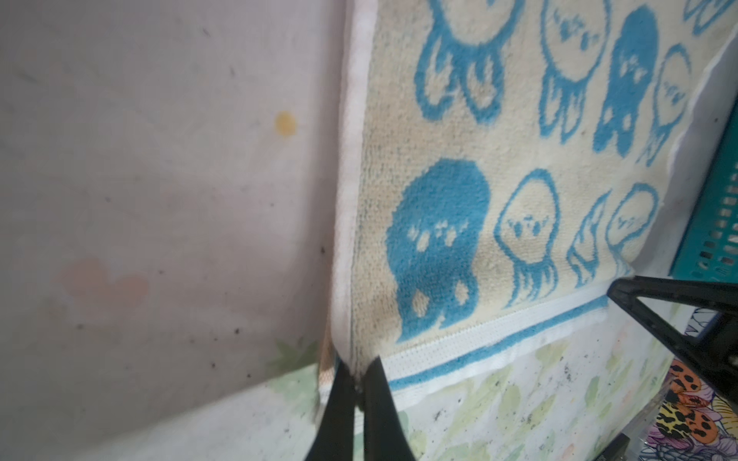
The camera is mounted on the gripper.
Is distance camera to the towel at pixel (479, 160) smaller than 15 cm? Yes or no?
Yes
